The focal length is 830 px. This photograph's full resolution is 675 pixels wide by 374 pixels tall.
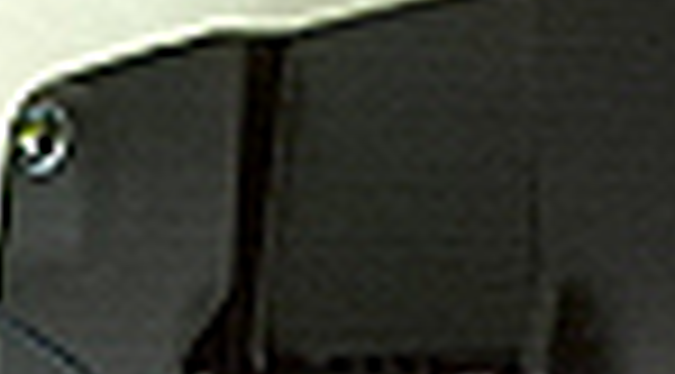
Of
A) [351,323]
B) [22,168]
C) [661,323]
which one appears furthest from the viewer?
[22,168]

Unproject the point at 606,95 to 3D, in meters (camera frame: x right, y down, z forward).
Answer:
(0.135, -0.046, 0.428)

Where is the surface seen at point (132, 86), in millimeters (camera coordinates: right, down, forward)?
(-148, -72, 592)

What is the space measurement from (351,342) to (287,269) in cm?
6.9

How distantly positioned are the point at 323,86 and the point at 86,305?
8.83 inches

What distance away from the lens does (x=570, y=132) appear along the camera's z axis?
1.408 feet

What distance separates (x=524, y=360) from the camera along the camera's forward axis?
1.289ft

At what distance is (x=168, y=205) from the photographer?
1.804ft

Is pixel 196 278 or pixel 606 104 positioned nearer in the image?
pixel 606 104

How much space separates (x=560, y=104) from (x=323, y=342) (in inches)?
7.74

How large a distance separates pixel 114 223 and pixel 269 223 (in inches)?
4.52

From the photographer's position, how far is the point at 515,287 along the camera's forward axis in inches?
17.66

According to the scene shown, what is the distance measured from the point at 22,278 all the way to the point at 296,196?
0.223 metres

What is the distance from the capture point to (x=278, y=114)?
0.570m

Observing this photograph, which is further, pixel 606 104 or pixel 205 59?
pixel 205 59

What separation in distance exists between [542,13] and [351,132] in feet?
0.487

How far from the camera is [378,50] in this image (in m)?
0.560

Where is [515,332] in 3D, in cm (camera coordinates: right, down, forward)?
(9.4, 7.8, 44.0)

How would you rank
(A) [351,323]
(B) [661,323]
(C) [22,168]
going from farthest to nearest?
1. (C) [22,168]
2. (A) [351,323]
3. (B) [661,323]

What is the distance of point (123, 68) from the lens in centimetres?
60.3

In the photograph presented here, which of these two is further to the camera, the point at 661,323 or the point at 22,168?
the point at 22,168

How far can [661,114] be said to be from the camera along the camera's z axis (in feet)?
1.367

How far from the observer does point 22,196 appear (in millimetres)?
616
